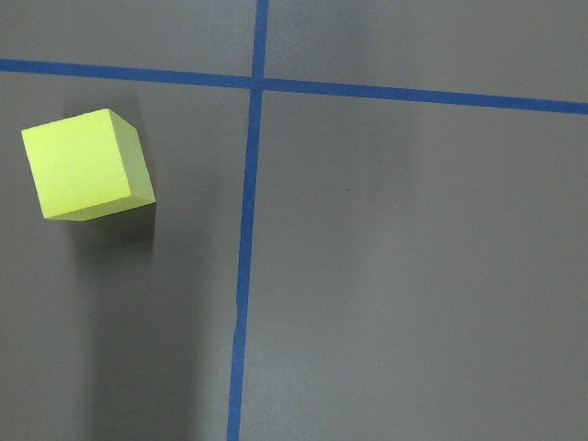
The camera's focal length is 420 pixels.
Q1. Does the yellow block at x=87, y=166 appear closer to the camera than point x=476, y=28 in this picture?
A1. Yes.

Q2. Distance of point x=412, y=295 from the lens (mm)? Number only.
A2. 352

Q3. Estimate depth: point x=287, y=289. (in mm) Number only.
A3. 347

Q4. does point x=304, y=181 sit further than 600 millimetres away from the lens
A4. No.

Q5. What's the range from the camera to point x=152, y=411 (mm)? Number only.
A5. 339

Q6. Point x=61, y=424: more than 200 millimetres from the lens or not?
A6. Yes.

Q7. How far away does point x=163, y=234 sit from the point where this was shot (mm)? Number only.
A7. 344

